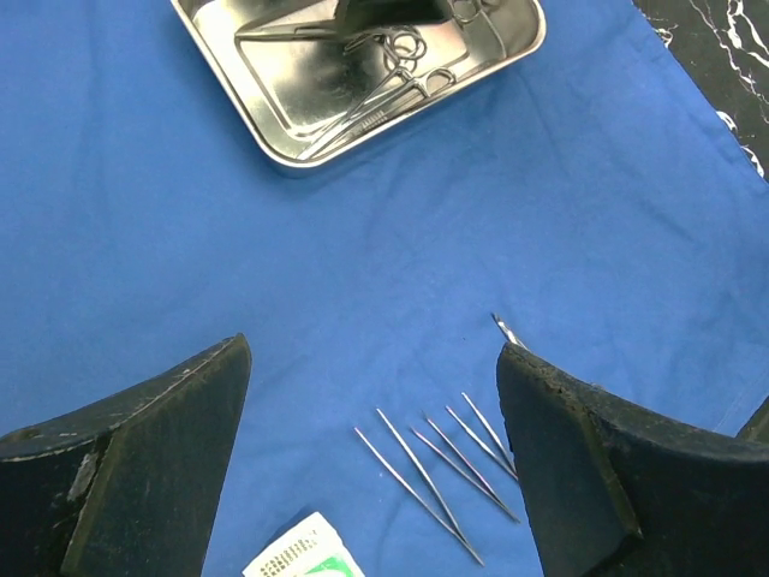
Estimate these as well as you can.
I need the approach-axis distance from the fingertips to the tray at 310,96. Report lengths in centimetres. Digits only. 25.0
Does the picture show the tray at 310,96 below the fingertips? no
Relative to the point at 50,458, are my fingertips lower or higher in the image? higher
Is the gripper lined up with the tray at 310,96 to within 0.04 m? no
